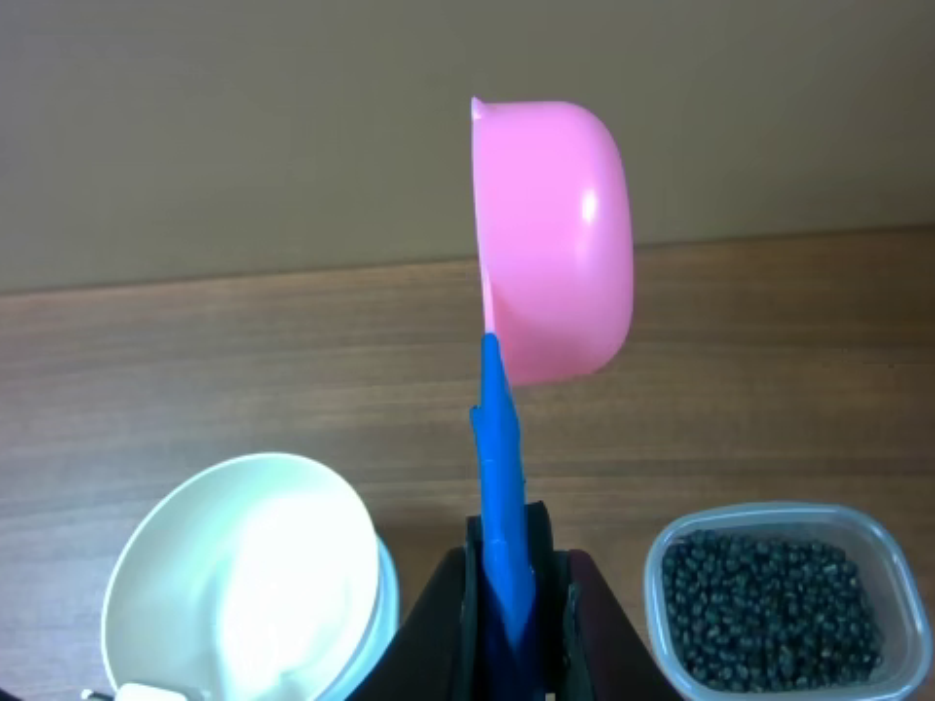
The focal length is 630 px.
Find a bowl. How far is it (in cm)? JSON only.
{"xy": [832, 524], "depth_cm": 41.3}
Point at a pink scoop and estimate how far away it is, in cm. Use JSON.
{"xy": [573, 293], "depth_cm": 11.8}
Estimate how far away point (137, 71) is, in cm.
45.1
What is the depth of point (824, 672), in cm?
38.6
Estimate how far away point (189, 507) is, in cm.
41.9
